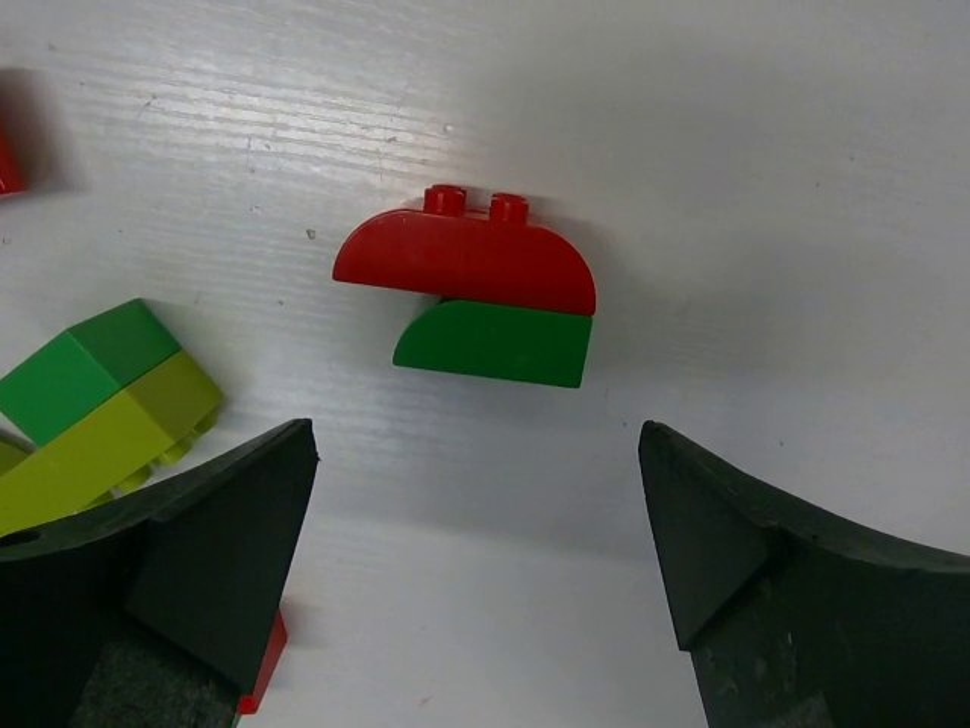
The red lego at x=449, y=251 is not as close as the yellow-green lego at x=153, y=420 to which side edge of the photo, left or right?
left
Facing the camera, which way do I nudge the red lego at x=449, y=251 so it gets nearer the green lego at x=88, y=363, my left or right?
right
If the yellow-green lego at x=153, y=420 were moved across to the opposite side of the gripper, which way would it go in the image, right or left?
right
